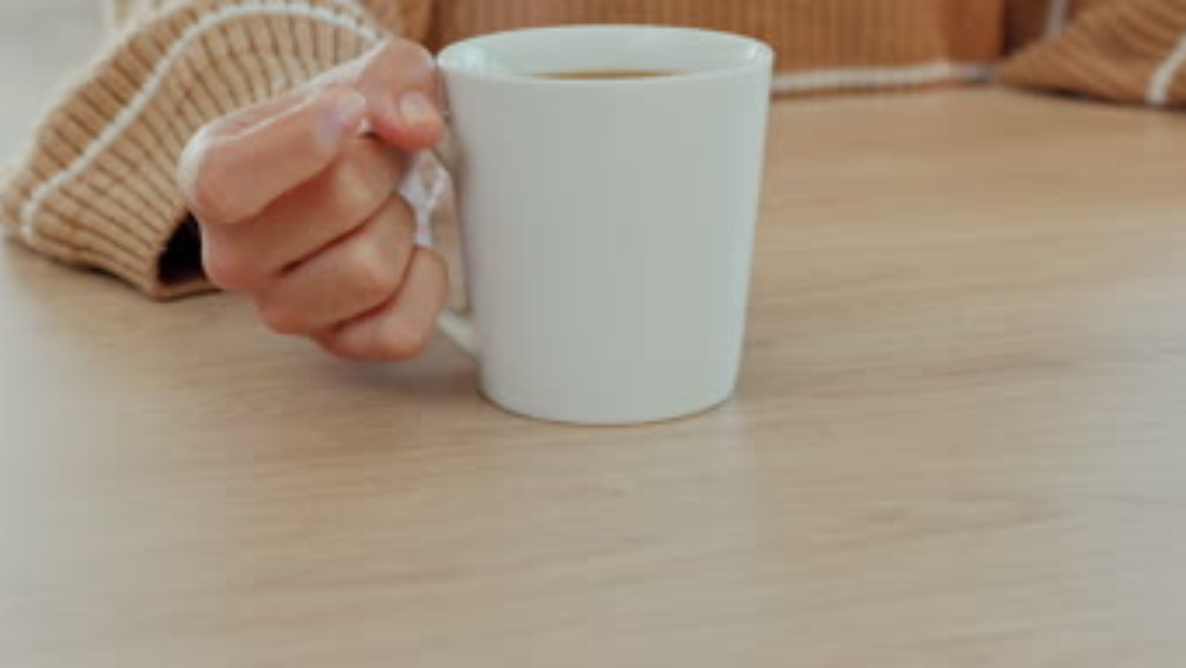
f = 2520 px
What does the white ceramic mug at (606,217) measure across in mm? Answer in JSON.
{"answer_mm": 78}
How long is the mug rim at (669,74) physically in mm? Answer in JSON.
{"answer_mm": 91}
i need the depth for the white ceramic mug at (606,217)
Use mm. Answer in JSON.
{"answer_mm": 651}
Determine the distance from the white ceramic mug at (606,217) to the mug rim at (669,74). Use mm. Answer in JSON.
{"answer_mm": 56}
